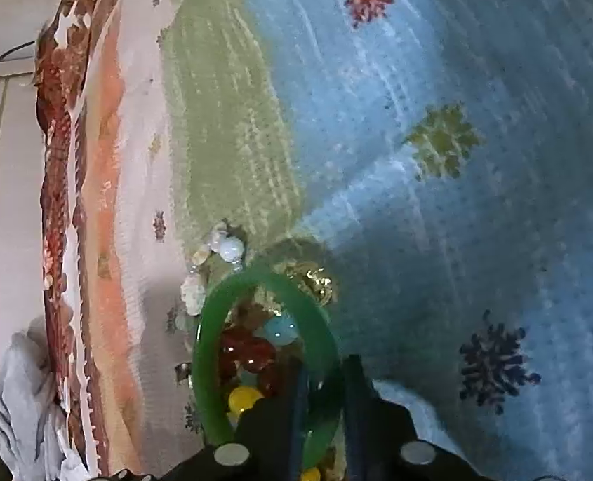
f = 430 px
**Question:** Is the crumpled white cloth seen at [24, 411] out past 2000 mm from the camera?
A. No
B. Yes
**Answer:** A. No

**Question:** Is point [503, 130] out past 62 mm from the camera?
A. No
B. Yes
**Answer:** B. Yes

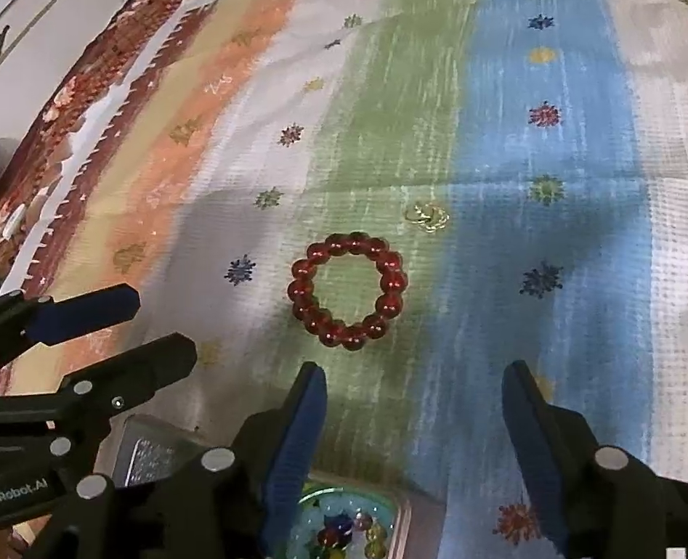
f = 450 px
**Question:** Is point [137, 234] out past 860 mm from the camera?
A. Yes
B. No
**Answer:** B. No

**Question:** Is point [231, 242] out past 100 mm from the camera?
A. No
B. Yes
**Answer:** B. Yes

